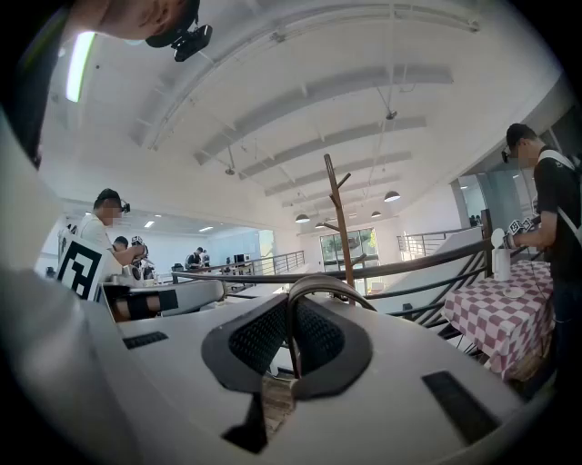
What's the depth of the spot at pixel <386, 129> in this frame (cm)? It's about 255.9 cm away.
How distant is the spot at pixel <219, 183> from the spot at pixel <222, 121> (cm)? That's roughly 216.9 cm.
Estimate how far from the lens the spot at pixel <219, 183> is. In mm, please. Depth: 3884 mm.
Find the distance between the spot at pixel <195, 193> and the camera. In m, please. It's roughly 3.315 m from the lens.
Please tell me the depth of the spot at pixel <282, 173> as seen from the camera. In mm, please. Estimated at 4344 mm.
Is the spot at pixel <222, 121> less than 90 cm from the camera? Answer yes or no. no
